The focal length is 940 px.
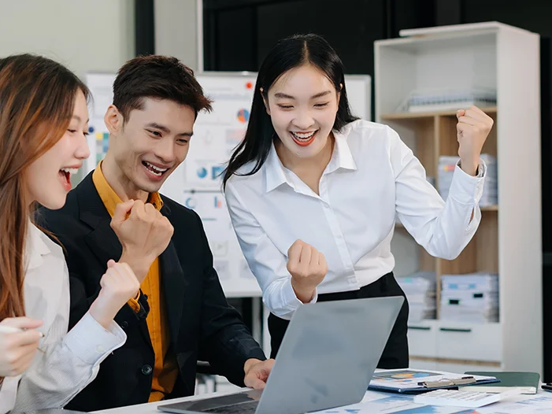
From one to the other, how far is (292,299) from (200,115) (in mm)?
2879

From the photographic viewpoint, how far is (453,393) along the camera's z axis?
1.89 meters

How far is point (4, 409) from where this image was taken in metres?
1.80

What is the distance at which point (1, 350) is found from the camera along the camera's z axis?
149 centimetres

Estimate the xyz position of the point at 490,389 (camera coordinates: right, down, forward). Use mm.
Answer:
(443, 376, 1938)

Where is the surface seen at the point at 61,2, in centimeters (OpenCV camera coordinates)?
(-124, -118, 542)

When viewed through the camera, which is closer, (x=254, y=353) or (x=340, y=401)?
(x=340, y=401)

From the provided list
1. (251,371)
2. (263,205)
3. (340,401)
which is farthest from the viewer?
(263,205)

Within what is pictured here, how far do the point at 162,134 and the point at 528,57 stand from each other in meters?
3.02

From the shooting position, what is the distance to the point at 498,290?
470cm

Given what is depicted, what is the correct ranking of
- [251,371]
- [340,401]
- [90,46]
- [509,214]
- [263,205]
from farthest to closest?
1. [90,46]
2. [509,214]
3. [263,205]
4. [251,371]
5. [340,401]

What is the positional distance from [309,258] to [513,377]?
0.53m

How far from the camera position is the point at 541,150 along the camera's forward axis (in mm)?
5011

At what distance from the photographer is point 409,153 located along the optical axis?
268 cm

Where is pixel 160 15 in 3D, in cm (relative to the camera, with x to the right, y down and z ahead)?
(-74, -122, 596)

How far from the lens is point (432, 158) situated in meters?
5.20

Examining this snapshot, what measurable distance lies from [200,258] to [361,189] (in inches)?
19.2

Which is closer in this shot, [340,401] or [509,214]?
[340,401]

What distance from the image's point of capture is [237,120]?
5150 millimetres

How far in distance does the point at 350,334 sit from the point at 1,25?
3946mm

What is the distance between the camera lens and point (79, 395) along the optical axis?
7.23ft

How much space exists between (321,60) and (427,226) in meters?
0.54

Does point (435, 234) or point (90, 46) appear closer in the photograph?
point (435, 234)
